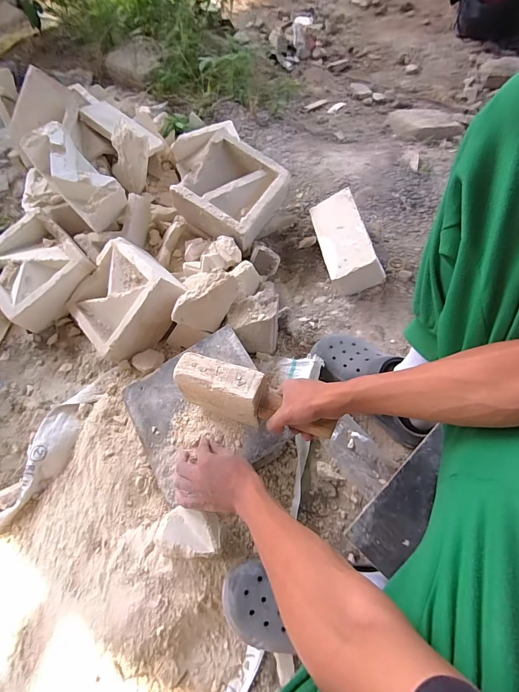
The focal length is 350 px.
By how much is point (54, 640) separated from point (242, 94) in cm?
138.0

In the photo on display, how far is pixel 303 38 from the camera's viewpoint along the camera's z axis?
1592 millimetres

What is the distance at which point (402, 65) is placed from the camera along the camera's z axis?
155.8 cm

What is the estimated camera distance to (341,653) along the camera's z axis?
0.770 ft

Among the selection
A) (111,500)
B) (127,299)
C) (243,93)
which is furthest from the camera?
(243,93)

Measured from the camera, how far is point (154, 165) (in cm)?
95.5

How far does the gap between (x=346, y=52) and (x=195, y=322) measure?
1.69 meters

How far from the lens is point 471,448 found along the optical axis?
0.38 metres

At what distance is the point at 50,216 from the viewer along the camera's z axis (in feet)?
2.67

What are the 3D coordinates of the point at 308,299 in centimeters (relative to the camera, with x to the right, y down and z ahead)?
(11.2, -10.7, 80.3)

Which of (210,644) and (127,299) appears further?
(127,299)

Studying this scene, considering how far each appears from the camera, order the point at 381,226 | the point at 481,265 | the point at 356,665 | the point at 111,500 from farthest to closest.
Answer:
the point at 381,226
the point at 111,500
the point at 481,265
the point at 356,665

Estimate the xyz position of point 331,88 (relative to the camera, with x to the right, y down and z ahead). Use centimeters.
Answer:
(30.9, -109.8, 149.0)

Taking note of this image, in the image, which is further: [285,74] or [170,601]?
[285,74]

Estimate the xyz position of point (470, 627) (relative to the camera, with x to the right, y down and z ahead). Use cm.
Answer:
(15.4, 20.6, 25.5)

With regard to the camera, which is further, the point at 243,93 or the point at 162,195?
the point at 243,93

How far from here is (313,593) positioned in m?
0.28

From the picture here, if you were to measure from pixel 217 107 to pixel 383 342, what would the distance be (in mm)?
885

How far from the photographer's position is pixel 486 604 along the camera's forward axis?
0.26m

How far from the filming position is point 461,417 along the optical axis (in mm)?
366

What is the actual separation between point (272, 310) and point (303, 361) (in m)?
0.12

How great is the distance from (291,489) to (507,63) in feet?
5.85

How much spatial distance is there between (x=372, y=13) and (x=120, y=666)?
100.30 inches
